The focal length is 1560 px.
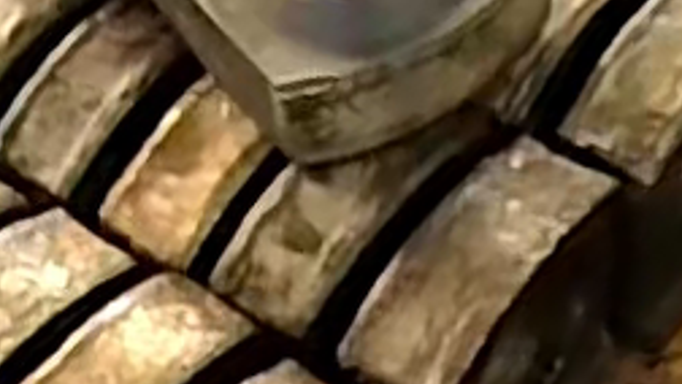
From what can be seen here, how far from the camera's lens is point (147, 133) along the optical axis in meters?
0.806

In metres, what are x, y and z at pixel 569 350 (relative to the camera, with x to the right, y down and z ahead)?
(0.125, 0.087, 0.849)

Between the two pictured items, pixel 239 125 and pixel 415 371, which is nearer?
pixel 415 371

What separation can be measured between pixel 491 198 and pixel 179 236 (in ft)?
0.508

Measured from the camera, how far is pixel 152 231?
2.556 ft

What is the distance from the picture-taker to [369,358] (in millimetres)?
725

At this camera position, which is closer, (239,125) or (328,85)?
(328,85)

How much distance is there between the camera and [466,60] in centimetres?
75.4

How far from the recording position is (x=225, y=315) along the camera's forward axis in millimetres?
744

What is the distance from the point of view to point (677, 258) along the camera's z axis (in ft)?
3.006

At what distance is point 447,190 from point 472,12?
0.289 ft

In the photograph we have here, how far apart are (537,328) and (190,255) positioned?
19.4cm

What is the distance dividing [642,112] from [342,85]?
0.166 meters

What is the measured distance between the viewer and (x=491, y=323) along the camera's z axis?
71.7 centimetres

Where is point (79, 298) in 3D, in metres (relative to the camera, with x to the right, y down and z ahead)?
(-0.124, 0.051, 0.747)

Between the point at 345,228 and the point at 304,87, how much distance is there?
75mm

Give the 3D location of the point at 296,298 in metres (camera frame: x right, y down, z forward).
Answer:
(-0.021, 0.051, 0.742)

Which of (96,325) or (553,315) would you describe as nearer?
(96,325)

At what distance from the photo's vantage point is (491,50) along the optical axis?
761 millimetres

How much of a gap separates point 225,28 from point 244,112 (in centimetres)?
5.9

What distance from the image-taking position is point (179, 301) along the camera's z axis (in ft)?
2.453
